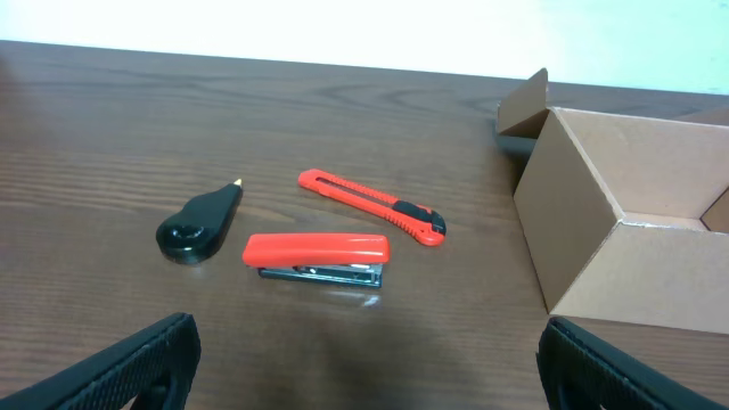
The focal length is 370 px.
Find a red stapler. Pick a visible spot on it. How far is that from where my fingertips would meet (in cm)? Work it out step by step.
Where the fingertips would meet: at (364, 336), depth ≈ 9.5 cm
Red stapler: at (330, 257), depth ≈ 25.5 cm
Ahead = object depth - fingertip depth = 25.5 - 9.5 = 16.0 cm
Right of the fingertips ≈ -2.5 cm
Down from the fingertips ≈ 0.2 cm
Straight-line distance = sqrt(ahead^2 + right^2 + down^2) = sqrt(16.0^2 + (-2.5)^2 + 0.2^2) = 16.2 cm
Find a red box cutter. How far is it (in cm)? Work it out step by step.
Location: (416, 218)
Opposite edges: (308, 170), (444, 235)
Size in the image = sqrt((444 - 308)^2 + (235 - 170)^2) = 151 px
Physical size ≈ 14.3 cm
Depth = focal length * physical size / size in the image = 370 * 14.3 / 151 = 35.0 cm
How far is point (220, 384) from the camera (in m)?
0.220
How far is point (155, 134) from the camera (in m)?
0.406
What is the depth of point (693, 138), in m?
0.311
